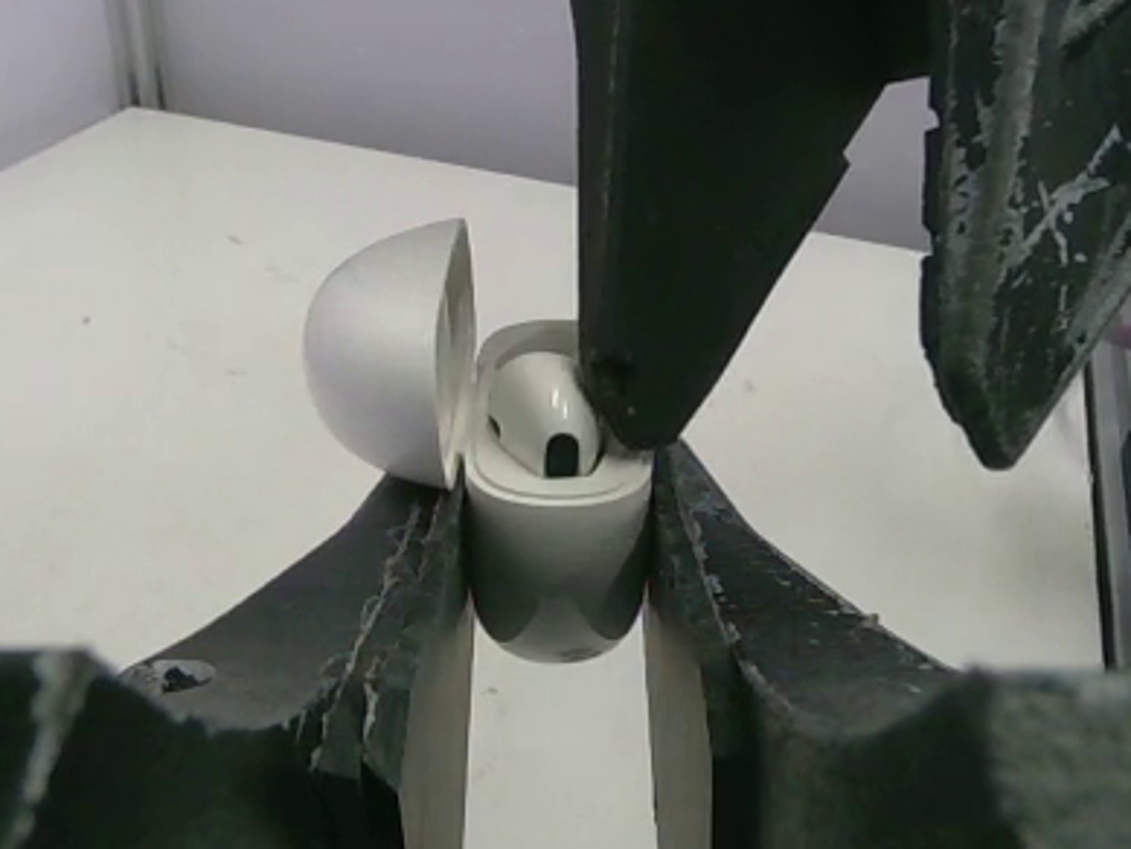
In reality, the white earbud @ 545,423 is 0.01 m wide.
